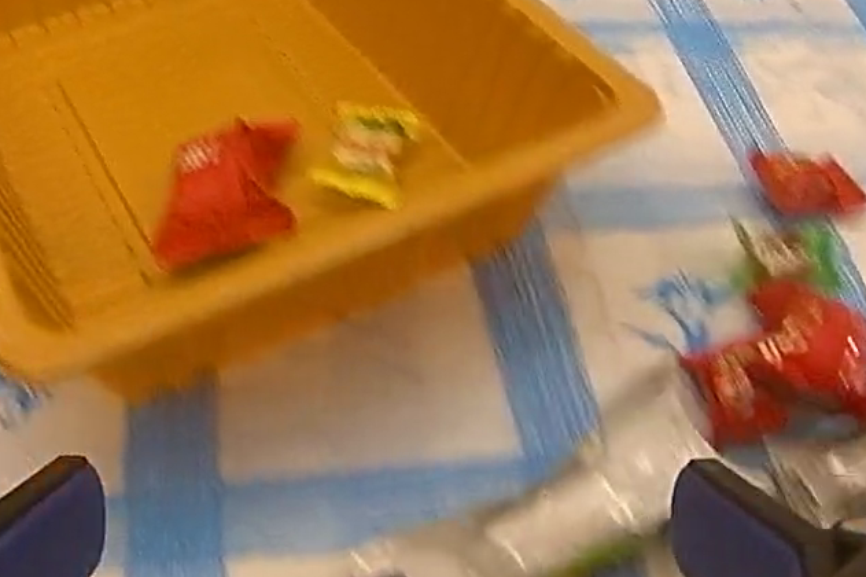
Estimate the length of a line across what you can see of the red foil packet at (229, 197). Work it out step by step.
True size ~ 3.9 cm
Edges: (167, 194), (281, 200)
Apparent size = sqrt((281 - 167)**2 + (200 - 194)**2) = 114 px
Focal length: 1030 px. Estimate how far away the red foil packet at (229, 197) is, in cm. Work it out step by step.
Depth = focal length * true size / apparent size = 1030 * 3.9 / 114 = 35.2 cm
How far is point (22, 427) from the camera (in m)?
0.299
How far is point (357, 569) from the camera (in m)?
0.268
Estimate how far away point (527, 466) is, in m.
0.298
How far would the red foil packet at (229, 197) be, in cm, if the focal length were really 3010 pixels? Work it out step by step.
Depth = focal length * true size / apparent size = 3010 * 3.9 / 114 = 103.0 cm
